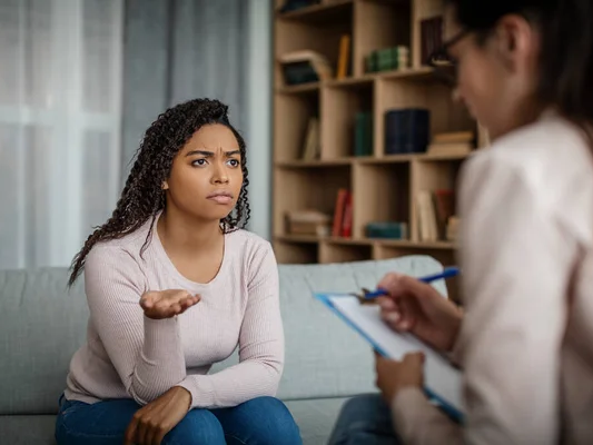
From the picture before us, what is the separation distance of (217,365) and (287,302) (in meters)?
0.29

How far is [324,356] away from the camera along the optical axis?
84.2 inches

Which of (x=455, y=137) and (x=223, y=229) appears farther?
(x=455, y=137)

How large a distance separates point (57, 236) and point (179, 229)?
2200 mm

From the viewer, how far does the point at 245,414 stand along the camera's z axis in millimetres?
1558

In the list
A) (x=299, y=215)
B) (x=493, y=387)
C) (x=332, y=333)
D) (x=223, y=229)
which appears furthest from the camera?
(x=299, y=215)

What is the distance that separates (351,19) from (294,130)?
698 mm

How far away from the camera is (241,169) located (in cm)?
176

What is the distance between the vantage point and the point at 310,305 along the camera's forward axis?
2.19 meters

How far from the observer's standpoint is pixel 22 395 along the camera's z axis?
1.93 m

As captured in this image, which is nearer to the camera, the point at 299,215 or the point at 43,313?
the point at 43,313

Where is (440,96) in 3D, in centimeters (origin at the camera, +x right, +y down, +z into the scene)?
(73, -64, 385)

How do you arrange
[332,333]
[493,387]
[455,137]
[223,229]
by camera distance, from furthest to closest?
[455,137], [332,333], [223,229], [493,387]

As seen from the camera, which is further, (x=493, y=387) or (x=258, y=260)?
(x=258, y=260)

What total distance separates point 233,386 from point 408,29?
289cm

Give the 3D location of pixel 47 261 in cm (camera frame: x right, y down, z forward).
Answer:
(-120, 19, 362)

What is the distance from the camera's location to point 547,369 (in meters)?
0.70

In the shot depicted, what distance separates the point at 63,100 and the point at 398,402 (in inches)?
124

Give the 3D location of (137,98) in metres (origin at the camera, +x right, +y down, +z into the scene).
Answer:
(-0.80, -0.62, 3.80)

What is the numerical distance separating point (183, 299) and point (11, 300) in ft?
2.98

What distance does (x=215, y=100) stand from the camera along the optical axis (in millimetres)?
1729

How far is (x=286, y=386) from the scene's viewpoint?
2096mm

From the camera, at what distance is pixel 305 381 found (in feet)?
6.94
